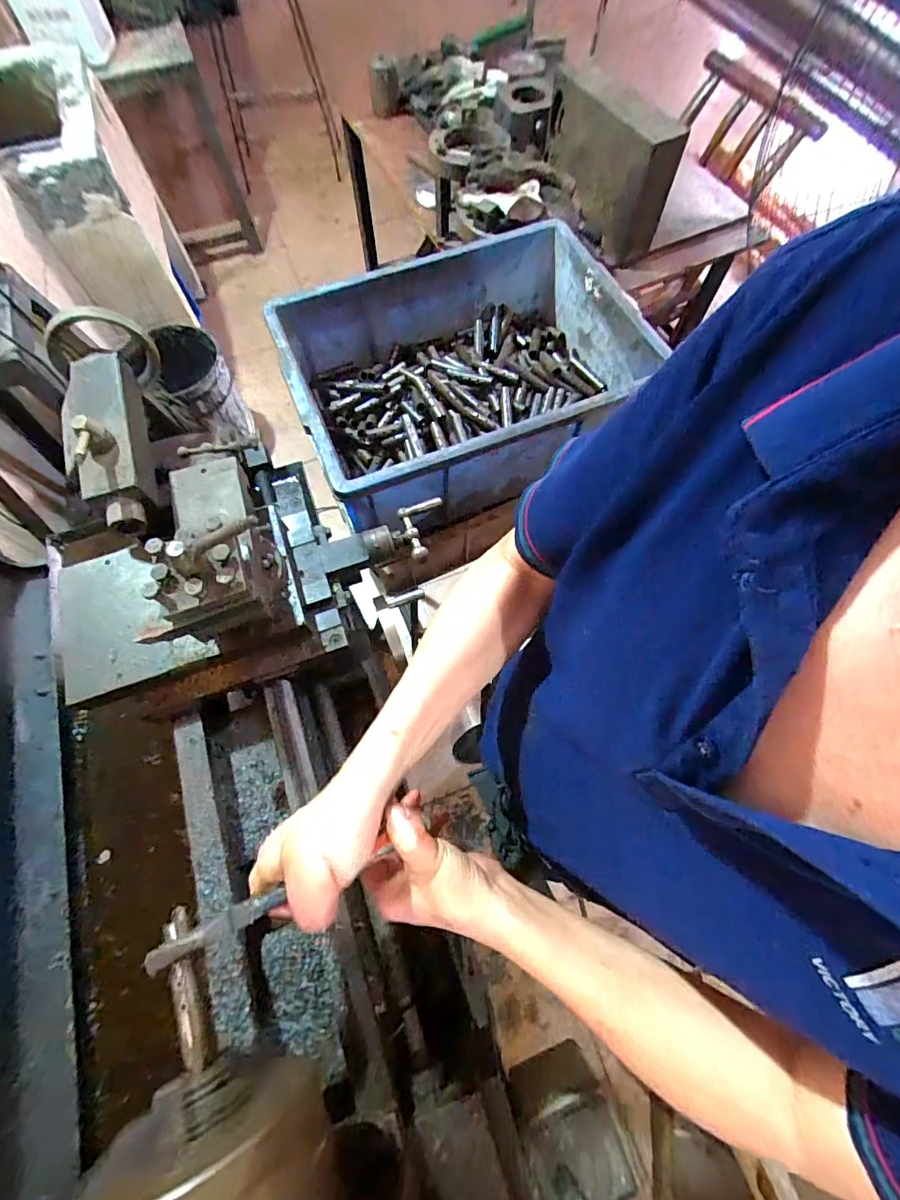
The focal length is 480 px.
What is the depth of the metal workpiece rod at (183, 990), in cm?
29.8
